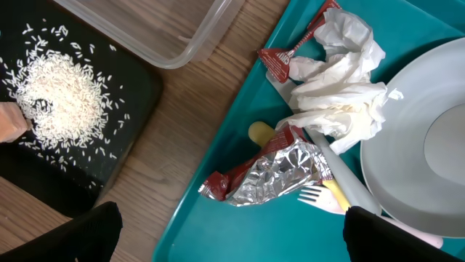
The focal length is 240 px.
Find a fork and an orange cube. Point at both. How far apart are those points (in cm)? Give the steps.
Fork: at (315, 196), depth ≈ 24.9 cm
Orange cube: at (11, 119), depth ≈ 25.6 cm
Difference in the image plane ≈ 34.0 cm
Depth difference = 25.6 − 24.9 = 0.7 cm
Distance = √(difference in the image plane² + depth difference²) = √(34.0² + 0.7²) = 34.0 cm
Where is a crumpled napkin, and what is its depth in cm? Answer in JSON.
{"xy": [341, 94], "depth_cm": 17.9}
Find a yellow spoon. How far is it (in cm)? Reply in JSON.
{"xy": [259, 132], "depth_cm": 24.4}
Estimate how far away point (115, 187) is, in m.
0.29
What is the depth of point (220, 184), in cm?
22.6
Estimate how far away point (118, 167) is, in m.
0.28
